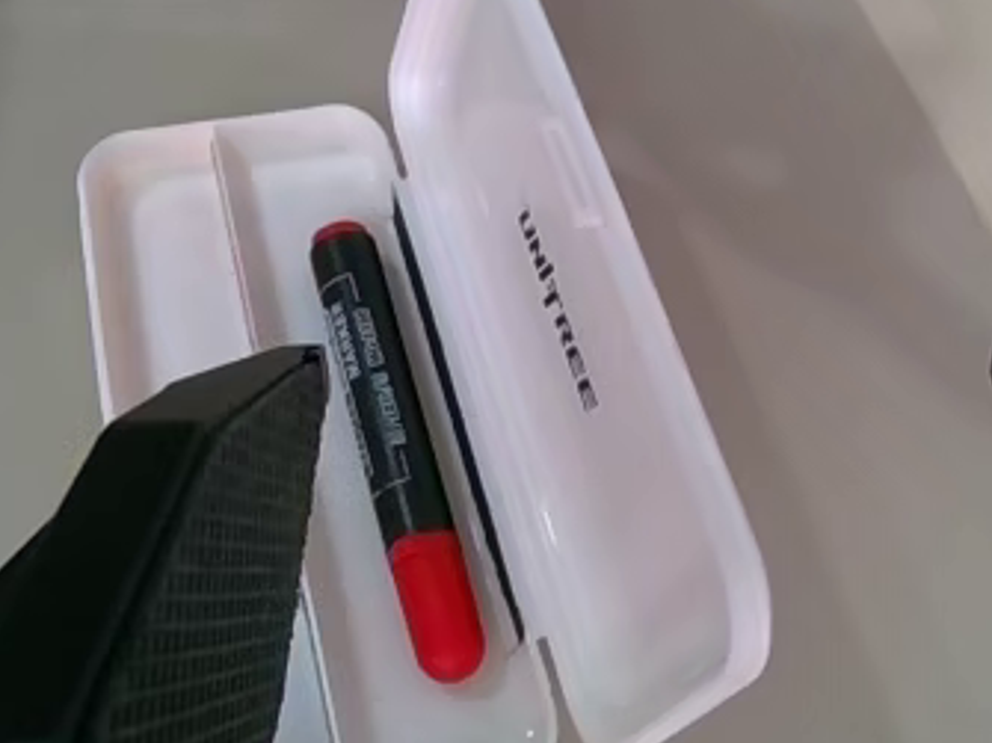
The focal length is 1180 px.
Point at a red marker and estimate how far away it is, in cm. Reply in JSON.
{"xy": [356, 297], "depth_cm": 30.5}
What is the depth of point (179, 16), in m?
0.381
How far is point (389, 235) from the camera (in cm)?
33.3
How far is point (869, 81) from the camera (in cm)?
42.5
